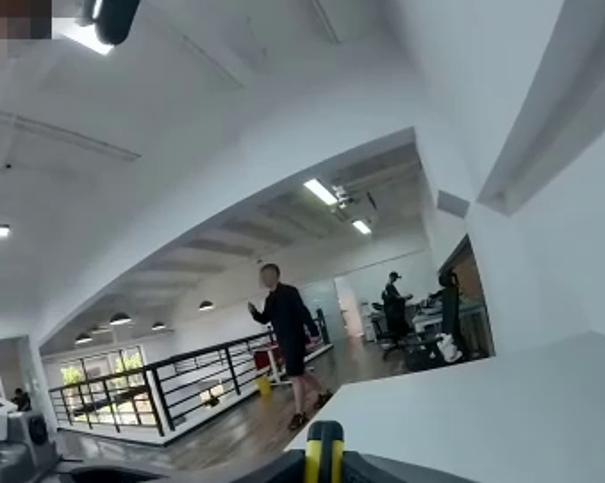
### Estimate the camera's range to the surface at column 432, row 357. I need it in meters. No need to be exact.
Its depth is about 1.92 m.

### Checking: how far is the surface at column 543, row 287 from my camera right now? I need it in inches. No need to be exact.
The depth is 38 in.

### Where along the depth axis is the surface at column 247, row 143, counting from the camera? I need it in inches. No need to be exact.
It's roughly 87 in from the lens.

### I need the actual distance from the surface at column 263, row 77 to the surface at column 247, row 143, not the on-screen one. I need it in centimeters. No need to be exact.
approx 61 cm

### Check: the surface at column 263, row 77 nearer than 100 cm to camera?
no

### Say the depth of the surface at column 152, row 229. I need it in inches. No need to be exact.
It's about 101 in away.

